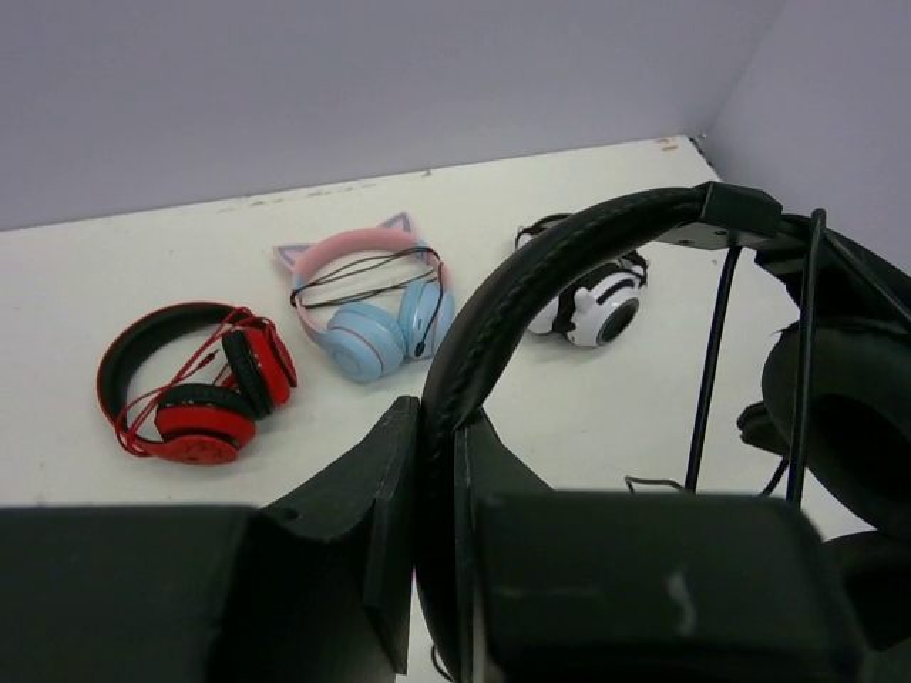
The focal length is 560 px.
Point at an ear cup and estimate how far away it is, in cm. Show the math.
Pixel: (362, 340)
Opposite edges: (336, 312), (393, 370)
Size in pixels = √((393 − 336)² + (370 − 312)²) = 81 px
Actual size ≈ 8.1 cm
Distance = focal length × actual size ÷ size in pixels = 560 × 8.1 ÷ 81 = 56.0 cm
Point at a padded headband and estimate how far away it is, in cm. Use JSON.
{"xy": [339, 245], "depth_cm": 66.5}
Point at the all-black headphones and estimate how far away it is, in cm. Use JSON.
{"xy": [856, 333], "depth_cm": 15.2}
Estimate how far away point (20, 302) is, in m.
0.59
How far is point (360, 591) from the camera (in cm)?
6.1
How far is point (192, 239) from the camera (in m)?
0.67
